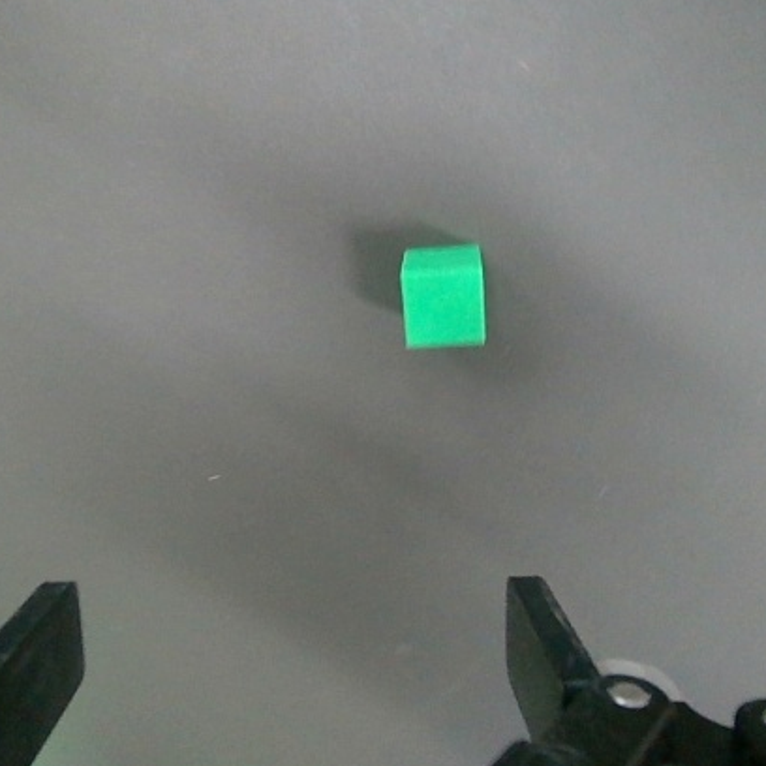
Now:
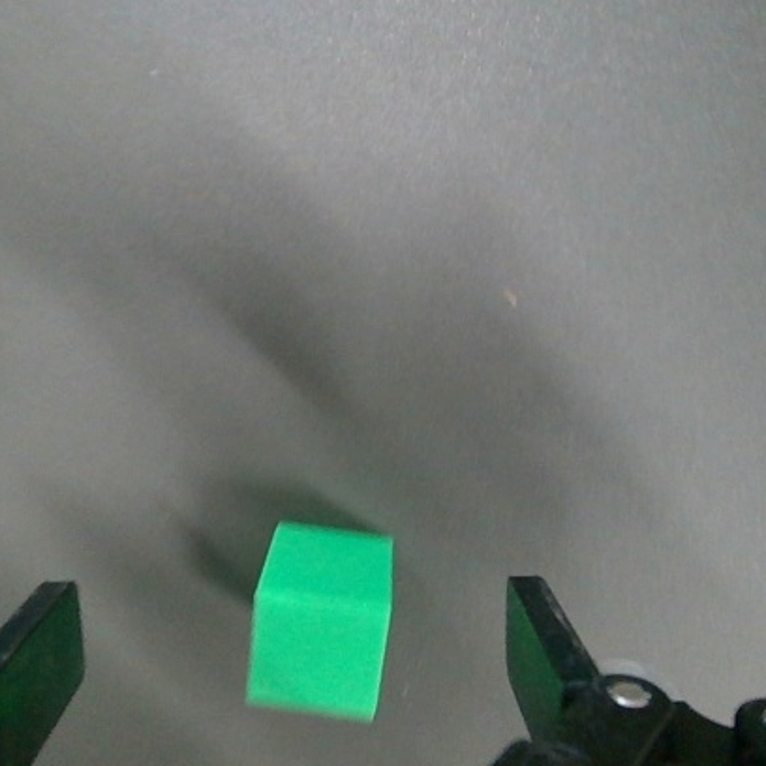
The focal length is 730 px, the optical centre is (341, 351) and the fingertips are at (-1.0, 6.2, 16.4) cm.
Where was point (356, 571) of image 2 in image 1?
[458, 259]
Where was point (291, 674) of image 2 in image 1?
[429, 325]
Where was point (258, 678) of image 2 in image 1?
[411, 331]
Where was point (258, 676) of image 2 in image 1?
[411, 330]
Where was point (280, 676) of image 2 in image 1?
[423, 328]
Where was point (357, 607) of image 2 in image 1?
[460, 270]
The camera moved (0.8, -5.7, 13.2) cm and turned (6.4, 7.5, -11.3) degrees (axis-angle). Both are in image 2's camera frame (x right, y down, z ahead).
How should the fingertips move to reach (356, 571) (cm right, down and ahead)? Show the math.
Match in image 1: (458, 259)
Lens distortion: small
Without the rotation = (458, 259) rotated by (-6.4, -7.5, 11.3) degrees = (369, 356)
Disparity in y = 356 - 571 = -215 px
Pixels from centre = 356 - 351 = 5 px
Depth = (focal length * move down - pixels from centre * move ahead) / disparity = (730 * (-5.7) - 5 * 13.2) / (-215) = (-4161 - 66) / (-215) = -4227 / (-215) = 19.7 cm
Right of the camera = (x - centre x) * depth / focal length = (356 - 341) * 19.7 / 730 = 0.4 cm
Down from the camera = (y - centre y) * depth / focal length = (571 - 351) * 19.7 / 730 = 5.9 cm
Offset = (right, down, depth) - fingertips = (0.4, 5.9, 19.7) - (-1.0, 6.2, 16.4) = (1.4, -0.3, 3.3) cm
Is that point where the fingertips would close? no
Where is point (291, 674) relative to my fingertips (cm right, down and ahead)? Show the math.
Match in image 1: (429, 325)
Lens distortion: small
Without the rotation = (429, 325) rotated by (-6.4, -7.5, 11.3) degrees = (329, 414)
Disparity in y = 414 - 674 = -260 px
Pixels from centre = 414 - 351 = 63 px
Depth = (focal length * move down - pixels from centre * move ahead) / disparity = (730 * (-5.7) - 63 * 13.2) / (-260) = (-4161 - 831.6) / (-260) = -4992.6 / (-260) = 19.2 cm
Right of the camera = (x - centre x) * depth / focal length = (291 - 341) * 19.2 / 730 = -1.3 cm
Down from the camera = (y - centre y) * depth / focal length = (674 - 351) * 19.2 / 730 = 8.5 cm
Offset = (right, down, depth) - fingertips = (-1.3, 8.5, 19.2) - (-1.0, 6.2, 16.4) = (-0.3, 2.3, 2.8) cm
Is that point where the fingertips would close? no
